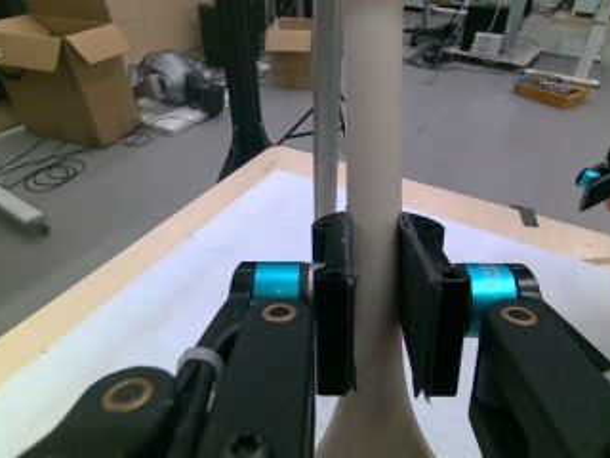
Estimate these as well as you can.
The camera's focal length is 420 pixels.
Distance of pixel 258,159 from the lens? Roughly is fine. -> 0.74 meters
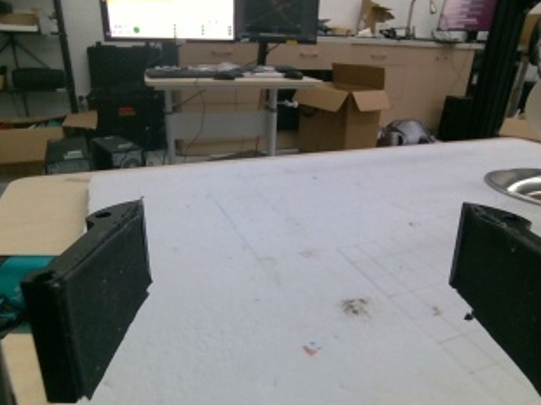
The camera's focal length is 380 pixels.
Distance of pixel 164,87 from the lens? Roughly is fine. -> 1.57 meters
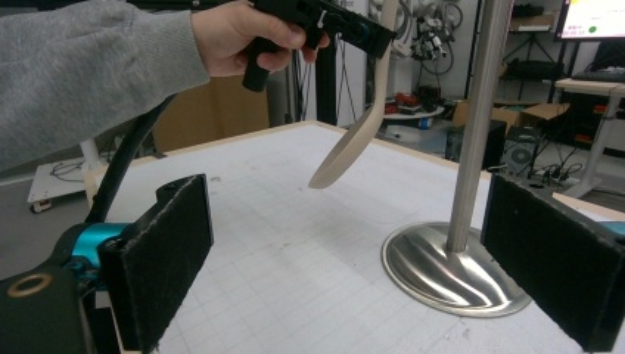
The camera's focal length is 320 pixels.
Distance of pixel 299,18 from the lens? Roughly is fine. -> 0.27 meters
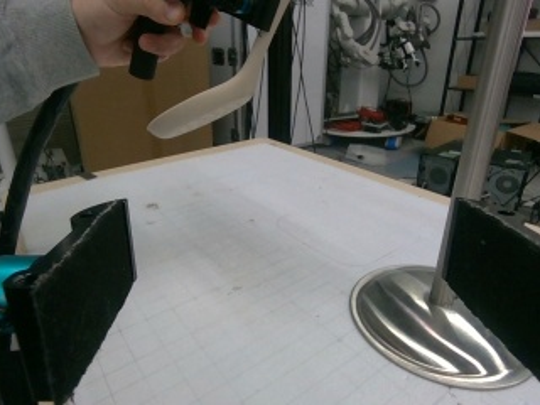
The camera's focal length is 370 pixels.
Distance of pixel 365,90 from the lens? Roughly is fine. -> 3.26 meters
